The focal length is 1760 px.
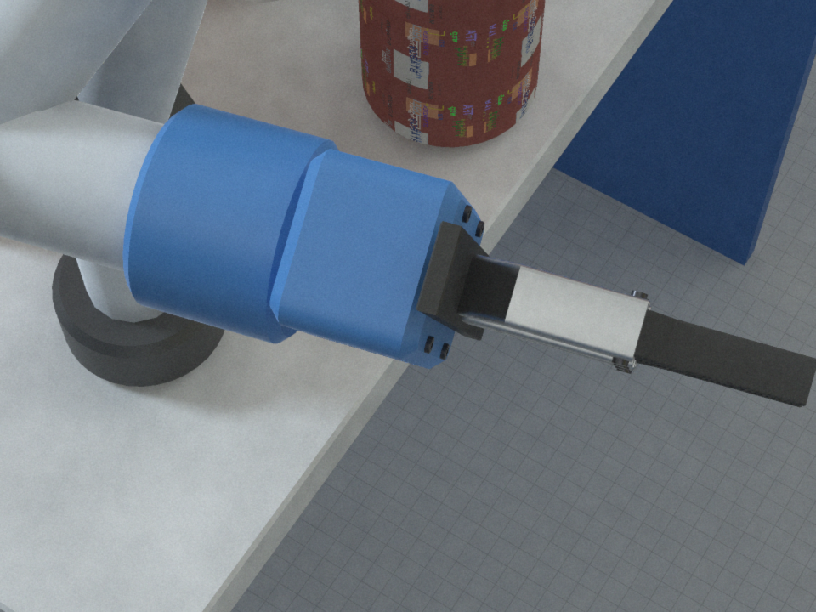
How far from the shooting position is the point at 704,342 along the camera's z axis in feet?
1.561

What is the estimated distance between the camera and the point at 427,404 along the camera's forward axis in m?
1.597

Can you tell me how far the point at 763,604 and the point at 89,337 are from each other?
0.886m

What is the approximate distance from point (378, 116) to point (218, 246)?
39.2 cm

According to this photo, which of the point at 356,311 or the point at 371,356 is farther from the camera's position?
the point at 371,356

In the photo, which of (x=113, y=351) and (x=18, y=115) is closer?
(x=18, y=115)

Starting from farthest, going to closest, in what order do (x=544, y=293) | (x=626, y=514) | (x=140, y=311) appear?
(x=626, y=514), (x=140, y=311), (x=544, y=293)

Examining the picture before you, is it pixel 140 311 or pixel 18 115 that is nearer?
pixel 18 115

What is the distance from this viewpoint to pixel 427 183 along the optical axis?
0.468m

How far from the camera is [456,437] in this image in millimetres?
1580

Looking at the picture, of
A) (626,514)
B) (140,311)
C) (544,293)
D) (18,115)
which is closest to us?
(544,293)

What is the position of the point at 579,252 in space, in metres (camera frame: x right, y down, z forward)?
(0.164, -0.052, 1.677)

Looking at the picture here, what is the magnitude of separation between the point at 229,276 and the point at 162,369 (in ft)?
1.010

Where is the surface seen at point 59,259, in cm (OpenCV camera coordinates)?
(-15.8, -2.1, 79.5)

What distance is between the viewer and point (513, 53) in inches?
31.81

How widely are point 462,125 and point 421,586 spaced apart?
2.445 feet

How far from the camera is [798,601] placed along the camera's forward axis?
1501 mm

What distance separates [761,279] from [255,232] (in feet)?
4.069

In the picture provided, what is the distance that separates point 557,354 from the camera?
5.321 ft

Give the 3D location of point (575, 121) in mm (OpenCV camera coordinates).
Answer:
(85, -93, 887)

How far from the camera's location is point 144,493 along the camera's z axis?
0.771 m

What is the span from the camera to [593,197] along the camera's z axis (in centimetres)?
170.8

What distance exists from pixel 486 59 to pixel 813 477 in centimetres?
86.6
